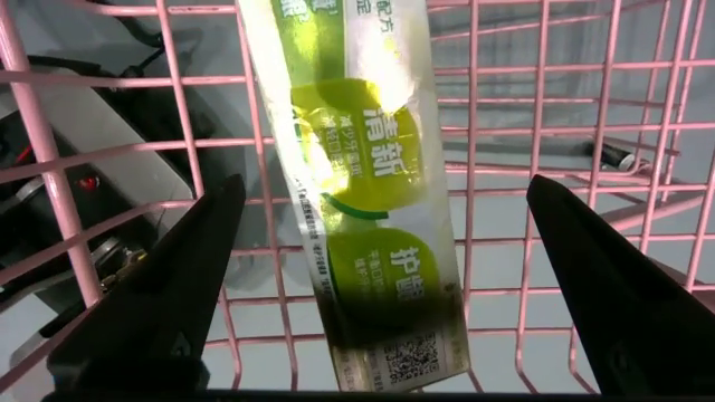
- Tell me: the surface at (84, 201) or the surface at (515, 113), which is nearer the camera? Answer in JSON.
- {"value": "surface at (84, 201)"}
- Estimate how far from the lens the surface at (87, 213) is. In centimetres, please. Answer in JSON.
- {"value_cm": 56.1}
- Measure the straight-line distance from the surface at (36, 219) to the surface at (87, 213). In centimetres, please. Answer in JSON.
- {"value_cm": 10.0}
